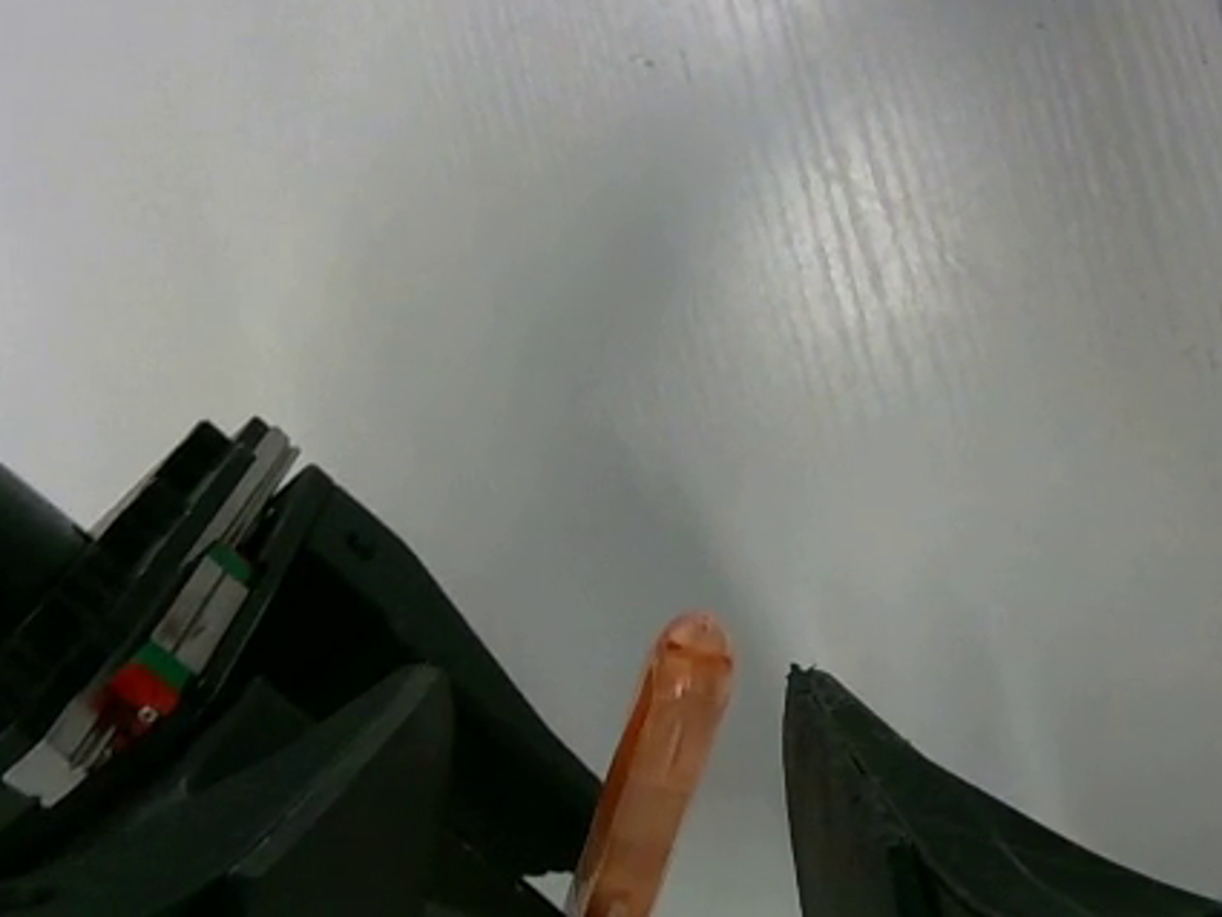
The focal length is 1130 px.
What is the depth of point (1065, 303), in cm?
25.9
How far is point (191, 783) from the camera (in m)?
0.133
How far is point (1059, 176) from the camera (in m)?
0.255
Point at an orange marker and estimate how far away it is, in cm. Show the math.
Location: (682, 699)
Opposite edges: (611, 772), (687, 799)
Span in the image = sqrt((687 - 611)**2 + (799 - 772)**2) = 81 px
Real span ~ 1.4 cm
Distance = focal length * real span / span in the image = 1130 * 1.4 / 81 = 19.5 cm
